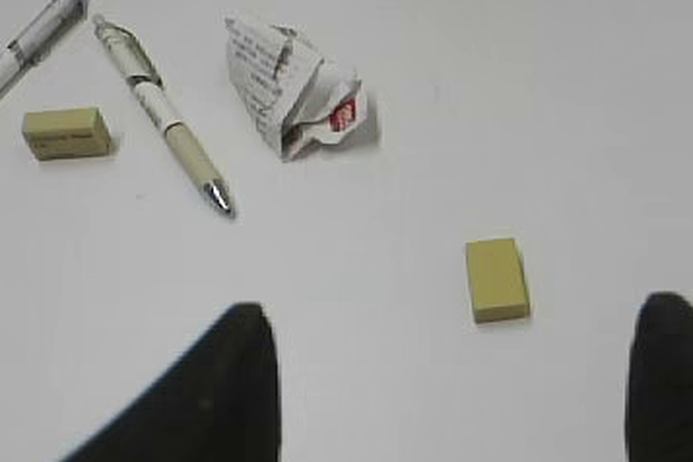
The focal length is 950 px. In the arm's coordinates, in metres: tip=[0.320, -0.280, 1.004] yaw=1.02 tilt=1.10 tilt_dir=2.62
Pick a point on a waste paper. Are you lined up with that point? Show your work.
Waste paper: at (292, 88)
Where the gripper would land, going straight down: below the image
Gap right in the image: about -0.076 m
Gap up in the image: about 0.237 m
Image right, in the arm's axes = (cos(yaw), sin(yaw)) = (cos(1.02), sin(1.02)) = (0.523, 0.852)
Image up, in the arm's axes = (-sin(yaw), cos(yaw)) = (-0.852, 0.523)
Move = gap right * image right + gap up * image up = -0.076 * (0.523, 0.852) + 0.237 * (-0.852, 0.523) = (-0.242, 0.059) m
New position = tip + move = (0.320, -0.280) + (-0.242, 0.059) = (0.078, -0.221) m
Length of the move = sqrt((-0.242)^2 + 0.059^2) = 0.249 m
Lined up (within 0.02 m)? 0.249 >= 0.02, so no
